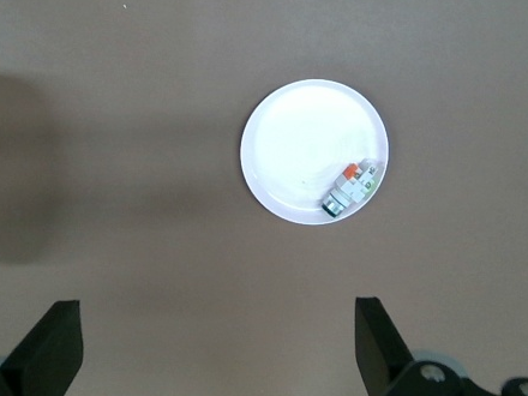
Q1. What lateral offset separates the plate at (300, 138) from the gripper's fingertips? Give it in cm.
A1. right: 8.1 cm

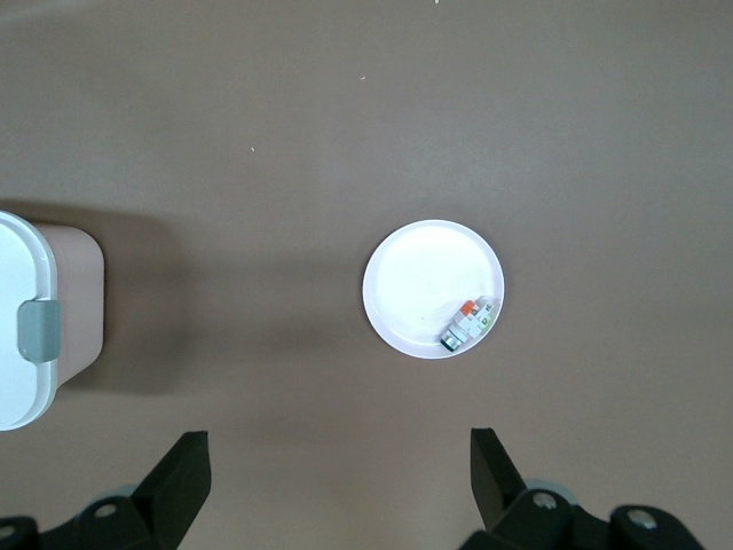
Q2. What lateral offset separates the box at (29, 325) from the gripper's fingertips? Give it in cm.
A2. left: 33.6 cm

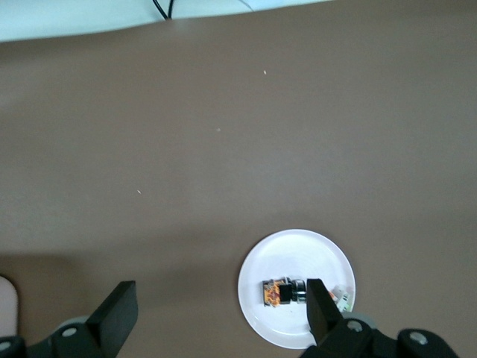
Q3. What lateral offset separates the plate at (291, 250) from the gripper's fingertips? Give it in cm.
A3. right: 9.7 cm

